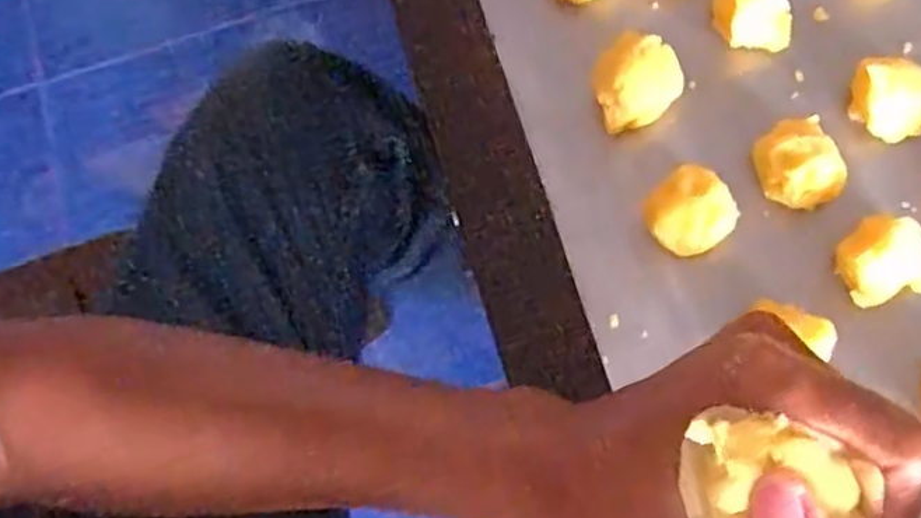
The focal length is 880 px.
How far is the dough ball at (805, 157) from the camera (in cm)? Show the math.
Edge pixels: (779, 121), (819, 205)
True size ≈ 3.6 cm
Size in the image = √((819 - 779)² + (205 - 121)²) = 93 px
Depth = focal length × true size / size in the image = 880 × 3.6 / 93 = 34.1 cm
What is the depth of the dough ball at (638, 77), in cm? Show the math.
Edge pixels: (635, 31), (635, 130)
True size ≈ 4.0 cm
Size in the image = 130 - 31 = 99 px
Depth = focal length × true size / size in the image = 880 × 4.0 / 99 = 35.6 cm
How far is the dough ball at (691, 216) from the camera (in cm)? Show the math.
Edge pixels: (659, 244), (725, 183)
True size ≈ 3.4 cm
Size in the image = √((725 - 659)² + (244 - 183)²) = 90 px
Depth = focal length × true size / size in the image = 880 × 3.4 / 90 = 33.2 cm
